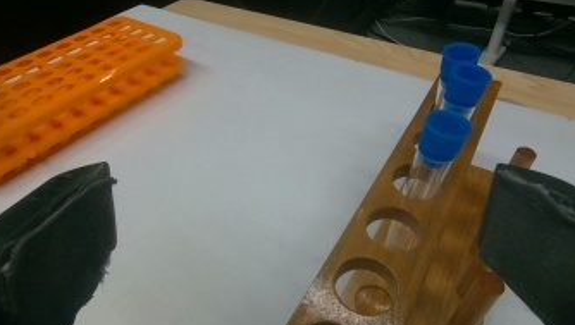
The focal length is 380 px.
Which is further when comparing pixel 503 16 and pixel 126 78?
pixel 503 16

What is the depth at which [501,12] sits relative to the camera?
1.475 metres

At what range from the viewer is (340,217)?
0.886 ft

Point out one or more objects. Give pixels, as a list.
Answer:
- wooden rack (412,243)

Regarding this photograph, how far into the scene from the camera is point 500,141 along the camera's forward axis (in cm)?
32.0

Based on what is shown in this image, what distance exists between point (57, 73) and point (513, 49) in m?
1.812

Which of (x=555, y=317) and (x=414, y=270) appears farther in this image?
(x=414, y=270)

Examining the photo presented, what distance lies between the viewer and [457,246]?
23.3 cm

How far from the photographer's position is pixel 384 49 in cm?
48.6

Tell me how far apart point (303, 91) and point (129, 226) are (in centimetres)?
21.4

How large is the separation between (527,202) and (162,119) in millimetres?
339

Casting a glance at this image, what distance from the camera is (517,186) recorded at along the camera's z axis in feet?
0.257

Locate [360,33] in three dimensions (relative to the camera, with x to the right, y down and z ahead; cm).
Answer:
(34.3, -61.1, 179.1)

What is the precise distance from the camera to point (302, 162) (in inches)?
12.27

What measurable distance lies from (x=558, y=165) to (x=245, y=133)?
0.249 m

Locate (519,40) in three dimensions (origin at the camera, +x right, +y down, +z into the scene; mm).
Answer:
(1007, -534, 1699)

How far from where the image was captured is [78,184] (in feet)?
0.230

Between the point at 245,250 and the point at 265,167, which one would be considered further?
the point at 265,167
